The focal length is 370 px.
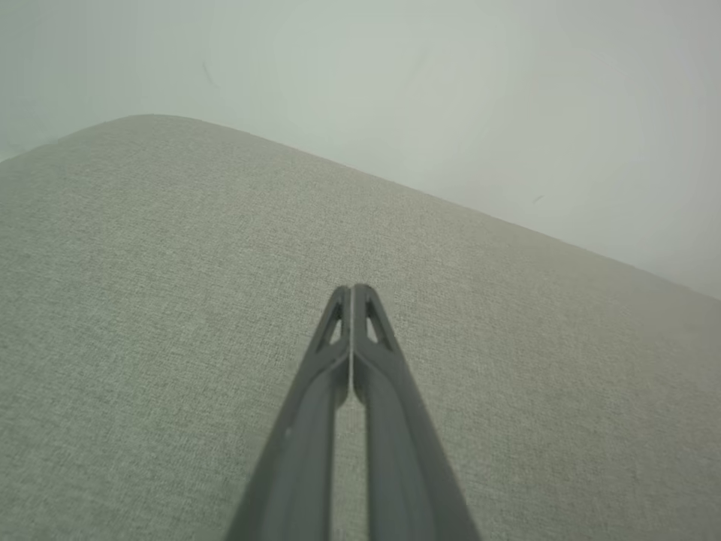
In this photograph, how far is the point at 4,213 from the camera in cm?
23.4

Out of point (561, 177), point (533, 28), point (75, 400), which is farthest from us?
point (561, 177)

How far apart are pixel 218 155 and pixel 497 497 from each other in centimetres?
37.9

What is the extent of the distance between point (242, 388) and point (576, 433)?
20.4 centimetres

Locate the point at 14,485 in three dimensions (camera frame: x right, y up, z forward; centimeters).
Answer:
(-13.5, -8.4, 12.7)

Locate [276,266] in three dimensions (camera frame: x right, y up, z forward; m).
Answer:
(-0.060, 0.003, 0.257)

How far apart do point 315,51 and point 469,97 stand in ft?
0.818

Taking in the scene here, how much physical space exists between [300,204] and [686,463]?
1.134 feet

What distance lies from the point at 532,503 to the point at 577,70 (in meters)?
0.597

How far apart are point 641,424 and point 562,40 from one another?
527mm

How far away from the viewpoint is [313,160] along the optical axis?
44.5cm

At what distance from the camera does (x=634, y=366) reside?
294 millimetres

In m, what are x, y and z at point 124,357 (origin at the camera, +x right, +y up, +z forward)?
(-0.120, -0.044, 0.177)

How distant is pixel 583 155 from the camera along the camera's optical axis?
1.990ft

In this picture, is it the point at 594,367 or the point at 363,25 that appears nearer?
the point at 594,367

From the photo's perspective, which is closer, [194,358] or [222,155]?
[194,358]

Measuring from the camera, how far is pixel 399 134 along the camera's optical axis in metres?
0.618

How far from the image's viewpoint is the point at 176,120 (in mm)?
443

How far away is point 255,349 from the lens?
0.203m

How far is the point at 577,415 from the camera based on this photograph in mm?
235

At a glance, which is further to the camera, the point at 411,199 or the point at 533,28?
the point at 533,28

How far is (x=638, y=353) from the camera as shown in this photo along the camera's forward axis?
0.310 meters

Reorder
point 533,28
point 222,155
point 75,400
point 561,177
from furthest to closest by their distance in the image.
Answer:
point 561,177, point 533,28, point 222,155, point 75,400
